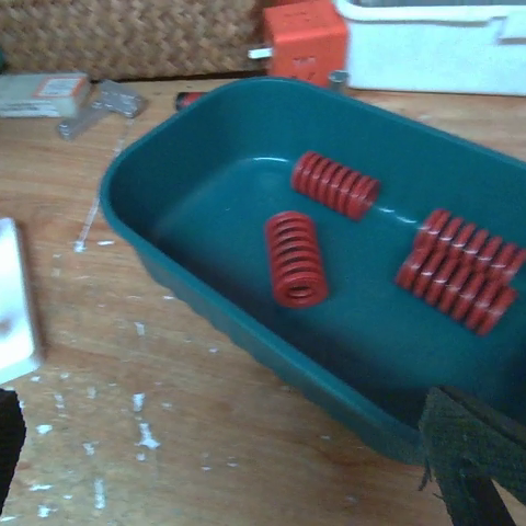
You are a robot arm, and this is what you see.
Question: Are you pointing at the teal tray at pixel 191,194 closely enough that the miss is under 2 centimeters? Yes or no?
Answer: No.

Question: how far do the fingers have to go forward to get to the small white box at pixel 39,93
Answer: Only counting the approach direction, the small white box at pixel 39,93 is forward of the fingertip plane by 35.4 centimeters.

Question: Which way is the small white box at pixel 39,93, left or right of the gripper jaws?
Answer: The lateral correction needed for the small white box at pixel 39,93 is to the left.

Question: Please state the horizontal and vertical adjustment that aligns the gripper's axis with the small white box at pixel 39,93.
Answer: The alignment correction needed for the small white box at pixel 39,93 in the gripper frame is 17.6 centimeters left and 3.4 centimeters up.

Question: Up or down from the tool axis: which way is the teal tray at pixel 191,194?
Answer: To aim directly at the teal tray at pixel 191,194, the end effector must shift, in its own frame, down.

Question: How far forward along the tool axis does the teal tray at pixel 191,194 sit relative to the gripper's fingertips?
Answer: Measured along the approach axis, the fingertips are short of the teal tray at pixel 191,194 by 22.3 centimeters.

